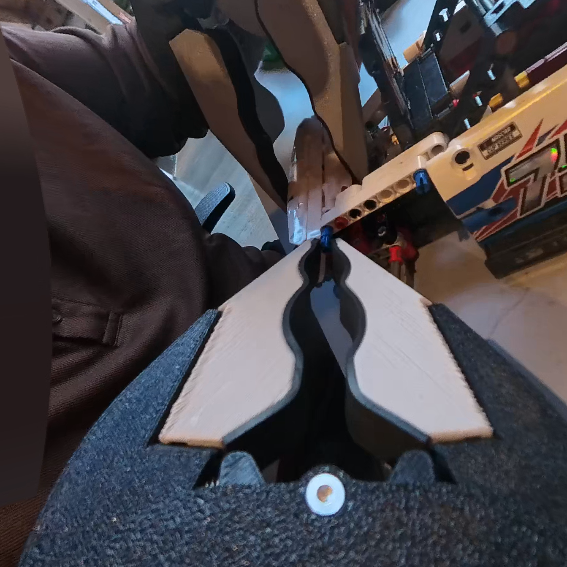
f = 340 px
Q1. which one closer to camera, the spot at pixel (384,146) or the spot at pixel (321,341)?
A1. the spot at pixel (384,146)

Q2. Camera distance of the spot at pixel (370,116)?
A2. 169 mm

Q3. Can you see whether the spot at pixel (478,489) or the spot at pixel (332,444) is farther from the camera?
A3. the spot at pixel (332,444)

